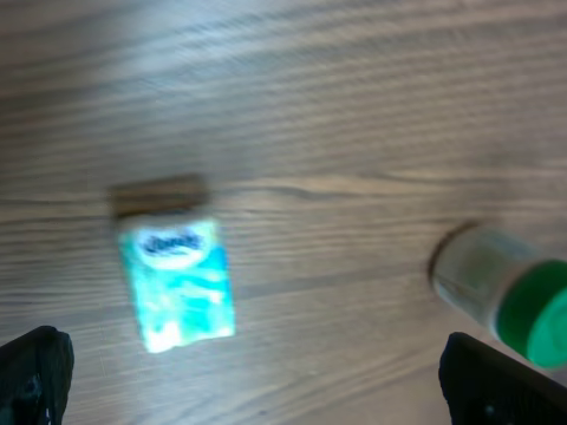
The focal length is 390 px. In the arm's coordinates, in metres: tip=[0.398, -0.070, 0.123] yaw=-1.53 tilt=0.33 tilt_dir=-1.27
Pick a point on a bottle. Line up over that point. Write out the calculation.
Bottle: pixel (532, 296)
Where the gripper would land: (176, 191)
Error right in the image ~ 0.202 m
Error up in the image ~ -0.065 m
Image right, in the arm's axes = (cos(yaw), sin(yaw)) = (cos(-1.53), sin(-1.53)) = (0.041, -0.999)
Image up, in the arm's axes = (-sin(yaw), cos(yaw)) = (0.999, 0.041)
Move = error right * image right + error up * image up = 0.202 * (0.041, -0.999) + (-0.065) * (0.999, 0.041) = (-0.057, -0.204) m
Target = tip + move = (0.398, -0.070) + (-0.057, -0.204) = (0.341, -0.274) m
Distance to move = sqrt((-0.057)**2 + (-0.204)**2) = 0.212 m
Lined up before moving (within 0.02 m)? 0.212 >= 0.02, so no
